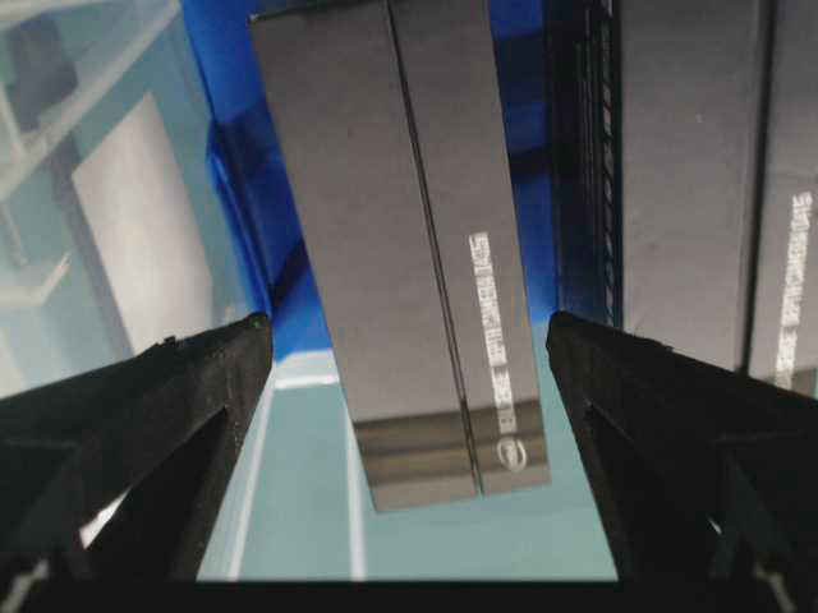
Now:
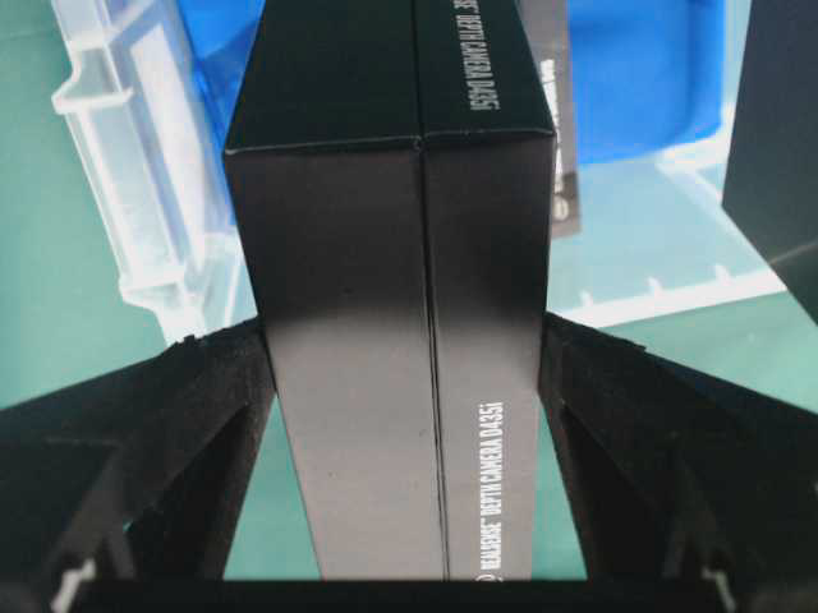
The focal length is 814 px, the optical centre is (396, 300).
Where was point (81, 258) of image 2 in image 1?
hidden
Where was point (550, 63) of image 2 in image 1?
[808, 201]
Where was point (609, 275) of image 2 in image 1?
out of view
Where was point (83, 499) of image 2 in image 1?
on the gripper
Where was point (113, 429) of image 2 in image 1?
on the gripper
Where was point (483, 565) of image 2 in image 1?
out of view
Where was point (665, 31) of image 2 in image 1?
out of view
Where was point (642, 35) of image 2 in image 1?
out of view
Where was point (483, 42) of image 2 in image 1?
out of view
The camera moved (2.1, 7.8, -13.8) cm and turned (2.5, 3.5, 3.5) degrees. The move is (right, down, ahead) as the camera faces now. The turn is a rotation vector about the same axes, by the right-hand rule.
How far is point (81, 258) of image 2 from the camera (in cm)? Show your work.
Same point in image 1: hidden, so can't triangulate
Depth by eye: about 45.8 cm
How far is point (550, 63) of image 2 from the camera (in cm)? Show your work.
Same point in image 1: (808, 201)
Lens distortion: small
With the camera's turn undone = (808, 201) rotated by (-2.5, -3.5, -3.5) degrees = (740, 217)
Parallax in x = 740 - 550 = 190 px
Pixels from centre = 740 - 396 = 344 px
Depth = (focal length * move right - pixels from centre * move ahead) / parallax = (814 * 2.1 - 344 * (-13.8)) / 190 = (1709.4 - (-4747.2)) / 190 = 6456.6 / 190 = 34.0 cm
